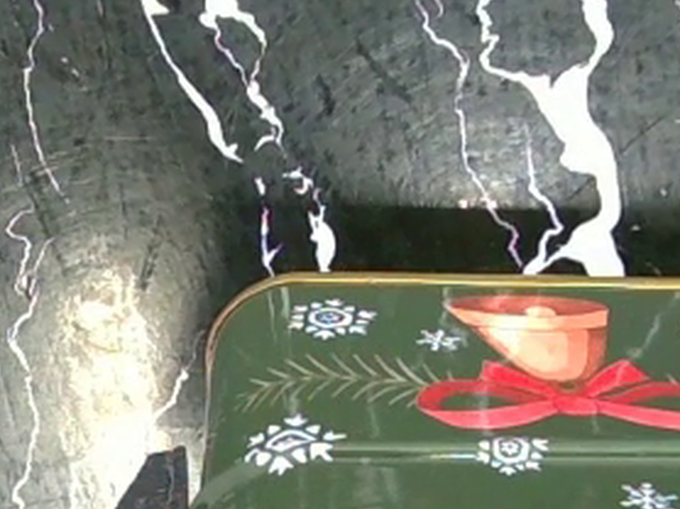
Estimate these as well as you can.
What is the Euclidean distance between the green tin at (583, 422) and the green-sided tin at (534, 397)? About 0.7 centimeters.
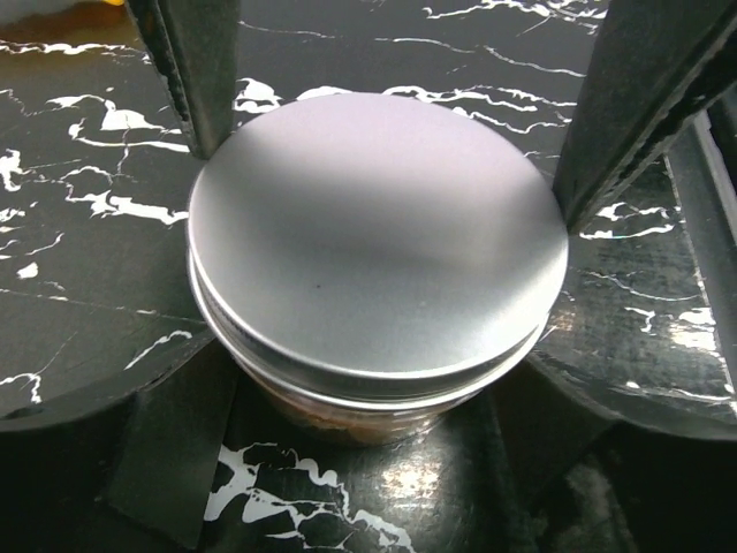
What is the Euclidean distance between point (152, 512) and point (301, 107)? About 9.3 centimeters.
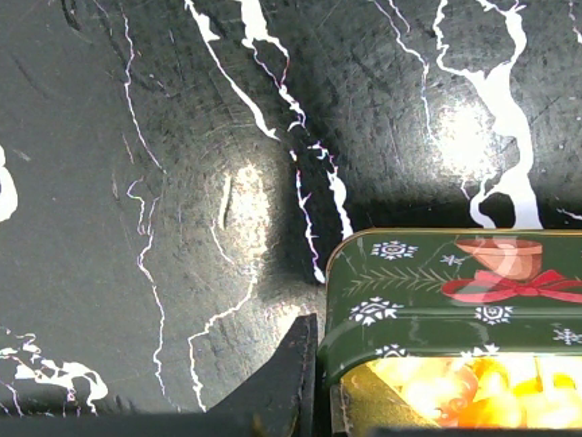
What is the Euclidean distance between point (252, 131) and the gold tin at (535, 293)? About 8.8 centimeters.
